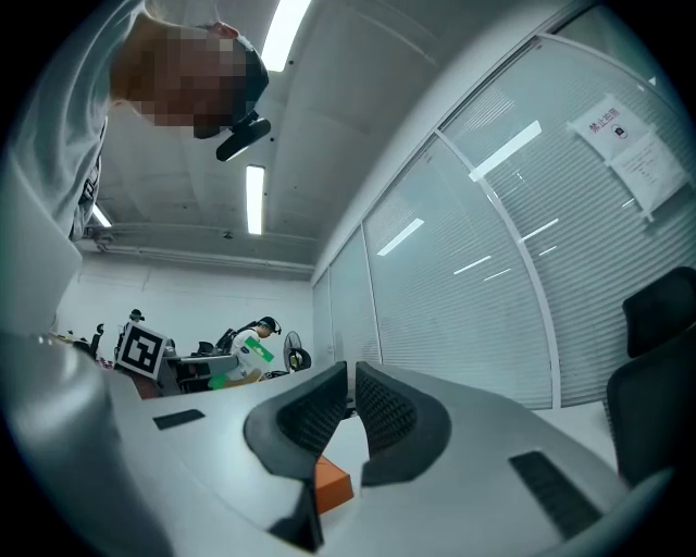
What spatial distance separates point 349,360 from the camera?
1.606m

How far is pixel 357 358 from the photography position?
144.8 cm
